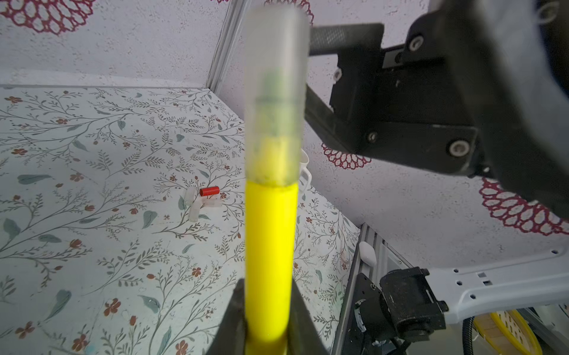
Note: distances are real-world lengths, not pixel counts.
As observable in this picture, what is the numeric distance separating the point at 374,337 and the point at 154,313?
14.68 inches

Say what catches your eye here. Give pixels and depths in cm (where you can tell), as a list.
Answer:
- red cap [209,191]: 41.2 cm
- translucent pen cap [276,101]
- yellow pen [270,261]: 5.7 cm

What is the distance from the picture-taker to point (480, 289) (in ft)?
0.912

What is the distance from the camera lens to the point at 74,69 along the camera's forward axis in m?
0.457

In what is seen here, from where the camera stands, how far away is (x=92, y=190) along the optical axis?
316mm

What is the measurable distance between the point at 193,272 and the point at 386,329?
0.339m

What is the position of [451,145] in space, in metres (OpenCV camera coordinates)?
(0.080, -0.012, 0.087)

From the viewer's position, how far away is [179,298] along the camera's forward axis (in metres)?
0.279

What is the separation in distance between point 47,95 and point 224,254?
45.3 cm

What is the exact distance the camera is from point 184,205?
0.378 meters

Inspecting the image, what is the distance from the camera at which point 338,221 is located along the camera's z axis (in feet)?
1.931

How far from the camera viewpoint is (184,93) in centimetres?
64.4

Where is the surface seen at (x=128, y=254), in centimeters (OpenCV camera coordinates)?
(-19.8, 10.6, 28.3)

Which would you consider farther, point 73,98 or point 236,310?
point 73,98

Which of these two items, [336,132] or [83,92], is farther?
[83,92]

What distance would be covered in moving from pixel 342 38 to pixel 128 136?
46.1 centimetres

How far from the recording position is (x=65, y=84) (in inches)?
17.24

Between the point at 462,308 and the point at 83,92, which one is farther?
the point at 83,92
